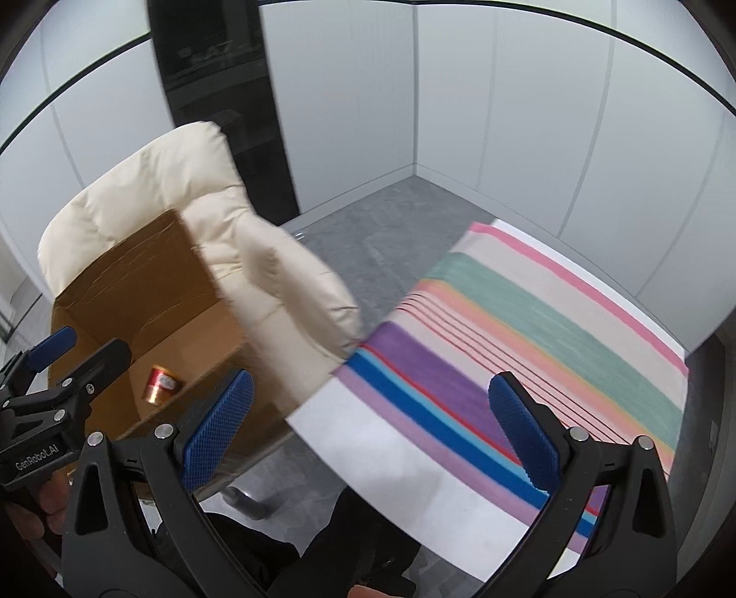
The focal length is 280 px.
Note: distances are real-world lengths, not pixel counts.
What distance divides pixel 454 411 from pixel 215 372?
0.266 m

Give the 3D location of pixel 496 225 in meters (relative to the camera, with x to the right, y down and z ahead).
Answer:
(0.259, -0.131, 0.524)

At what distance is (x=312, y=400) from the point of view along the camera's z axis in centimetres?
32.8

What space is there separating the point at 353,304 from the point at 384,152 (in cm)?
117.4

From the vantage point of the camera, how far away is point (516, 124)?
891mm

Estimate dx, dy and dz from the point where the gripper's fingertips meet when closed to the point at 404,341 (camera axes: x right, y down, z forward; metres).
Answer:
(0.047, 0.032, 0.246)

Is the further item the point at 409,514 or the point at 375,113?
the point at 375,113

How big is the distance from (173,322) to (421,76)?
1.418m

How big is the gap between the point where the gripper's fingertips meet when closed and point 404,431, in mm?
216

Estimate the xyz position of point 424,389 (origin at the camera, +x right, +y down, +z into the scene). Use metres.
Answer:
(0.069, 0.123, 0.330)

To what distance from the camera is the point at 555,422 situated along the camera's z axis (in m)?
0.066

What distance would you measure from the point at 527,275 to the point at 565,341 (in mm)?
136

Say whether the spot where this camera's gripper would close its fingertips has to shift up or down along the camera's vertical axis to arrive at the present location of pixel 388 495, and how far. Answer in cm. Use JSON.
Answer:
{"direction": "down", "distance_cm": 18.9}

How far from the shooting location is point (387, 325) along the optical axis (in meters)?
0.395

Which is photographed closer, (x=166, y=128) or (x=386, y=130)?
(x=166, y=128)

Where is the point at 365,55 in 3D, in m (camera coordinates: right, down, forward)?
(-0.017, -0.970, 0.876)

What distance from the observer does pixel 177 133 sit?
0.415m

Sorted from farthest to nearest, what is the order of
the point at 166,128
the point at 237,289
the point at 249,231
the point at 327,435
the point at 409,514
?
the point at 166,128, the point at 237,289, the point at 249,231, the point at 327,435, the point at 409,514

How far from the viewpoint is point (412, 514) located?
234 mm

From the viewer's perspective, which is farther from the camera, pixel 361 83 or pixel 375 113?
pixel 375 113

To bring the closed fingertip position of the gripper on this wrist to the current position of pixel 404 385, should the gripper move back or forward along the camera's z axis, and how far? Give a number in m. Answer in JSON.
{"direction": "forward", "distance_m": 0.207}

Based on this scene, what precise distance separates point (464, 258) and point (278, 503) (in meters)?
0.753

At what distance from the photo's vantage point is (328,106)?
0.960 metres

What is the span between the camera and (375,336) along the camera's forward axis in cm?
38.6

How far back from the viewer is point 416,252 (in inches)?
44.54

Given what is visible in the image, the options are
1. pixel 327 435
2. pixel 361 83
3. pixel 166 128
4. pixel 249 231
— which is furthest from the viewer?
pixel 361 83

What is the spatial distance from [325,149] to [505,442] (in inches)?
46.26
